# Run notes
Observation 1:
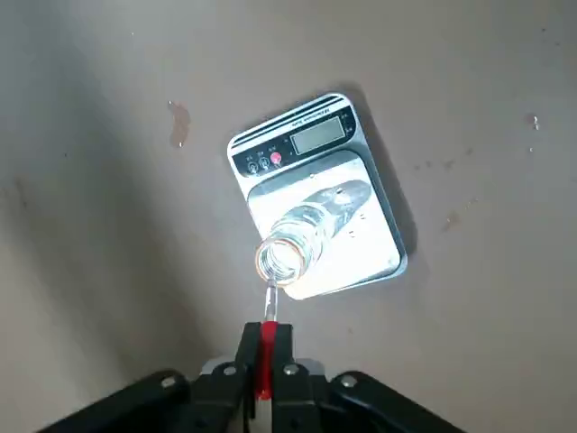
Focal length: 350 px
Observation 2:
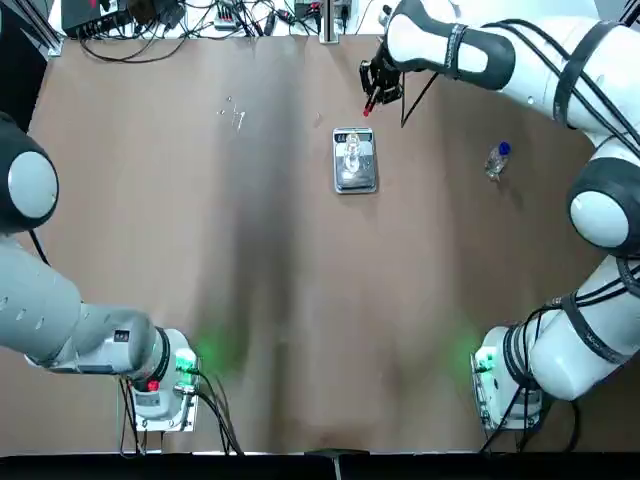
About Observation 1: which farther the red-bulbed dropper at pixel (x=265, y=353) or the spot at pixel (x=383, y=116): spot at pixel (x=383, y=116)
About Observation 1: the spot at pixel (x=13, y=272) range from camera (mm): 574
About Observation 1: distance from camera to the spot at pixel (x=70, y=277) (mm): 541
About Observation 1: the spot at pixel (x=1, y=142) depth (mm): 502
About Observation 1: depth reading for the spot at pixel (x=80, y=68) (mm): 434
